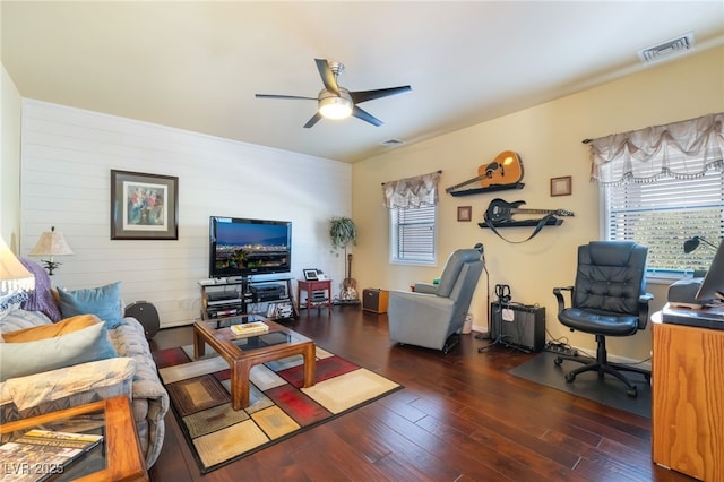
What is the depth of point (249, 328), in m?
2.727
